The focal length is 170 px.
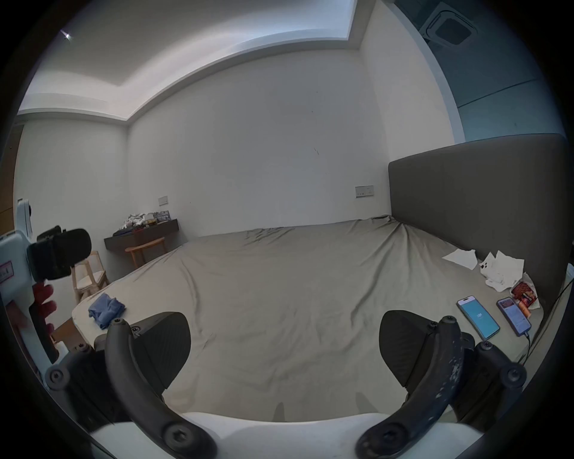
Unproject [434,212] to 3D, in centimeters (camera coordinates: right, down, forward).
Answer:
(85.4, -10.3, 73.8)

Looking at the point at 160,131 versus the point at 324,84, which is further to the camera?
the point at 160,131

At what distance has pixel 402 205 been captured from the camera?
1145mm

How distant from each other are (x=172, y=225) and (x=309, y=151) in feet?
5.416

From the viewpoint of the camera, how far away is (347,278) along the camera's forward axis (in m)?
0.578

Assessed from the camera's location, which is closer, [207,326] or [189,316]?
[207,326]

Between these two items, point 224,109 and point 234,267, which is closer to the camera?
point 234,267

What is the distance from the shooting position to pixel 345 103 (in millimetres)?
1234

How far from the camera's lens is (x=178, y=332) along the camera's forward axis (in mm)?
68

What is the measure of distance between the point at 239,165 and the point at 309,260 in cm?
118.0

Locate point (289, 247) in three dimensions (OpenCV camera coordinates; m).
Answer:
(0.012, 0.107, 1.012)

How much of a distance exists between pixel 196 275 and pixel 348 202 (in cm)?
131.4

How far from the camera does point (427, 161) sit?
2.348ft

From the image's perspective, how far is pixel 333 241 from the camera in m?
1.015

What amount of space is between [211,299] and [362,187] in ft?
4.691

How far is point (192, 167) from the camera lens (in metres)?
1.553

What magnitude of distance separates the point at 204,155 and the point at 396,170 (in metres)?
1.795

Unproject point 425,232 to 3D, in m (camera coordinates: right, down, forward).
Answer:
(0.880, 0.017, 0.845)

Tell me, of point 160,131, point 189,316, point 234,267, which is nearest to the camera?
point 189,316

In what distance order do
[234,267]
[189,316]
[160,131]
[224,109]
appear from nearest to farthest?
[189,316] < [234,267] < [224,109] < [160,131]

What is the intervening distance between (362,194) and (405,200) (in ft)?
1.367

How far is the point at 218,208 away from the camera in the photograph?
1.622 m

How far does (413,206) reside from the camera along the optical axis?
0.966m
